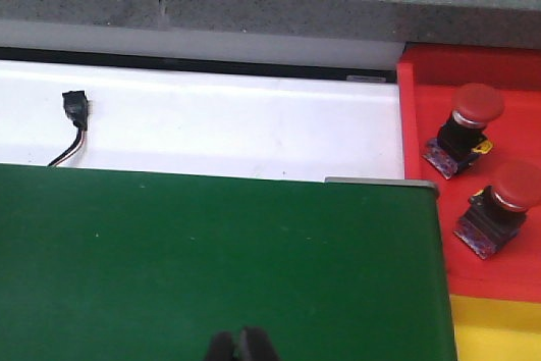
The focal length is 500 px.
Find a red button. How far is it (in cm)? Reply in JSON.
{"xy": [478, 102], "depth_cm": 37.3}
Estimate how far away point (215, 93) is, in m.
0.489
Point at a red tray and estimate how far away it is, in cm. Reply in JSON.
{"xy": [528, 270], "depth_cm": 38.6}
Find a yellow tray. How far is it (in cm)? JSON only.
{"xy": [509, 341], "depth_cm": 36.0}
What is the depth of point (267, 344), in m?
0.105
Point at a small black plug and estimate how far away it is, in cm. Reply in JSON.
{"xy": [74, 102], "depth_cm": 46.8}
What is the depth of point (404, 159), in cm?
40.8
